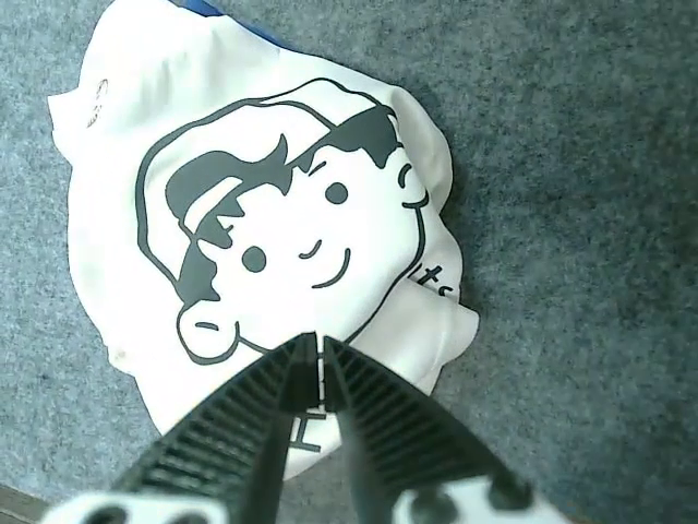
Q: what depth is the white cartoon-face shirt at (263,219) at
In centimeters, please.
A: Depth: 20.3 centimeters.
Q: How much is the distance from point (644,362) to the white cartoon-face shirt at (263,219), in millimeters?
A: About 189 millimeters, straight-line.
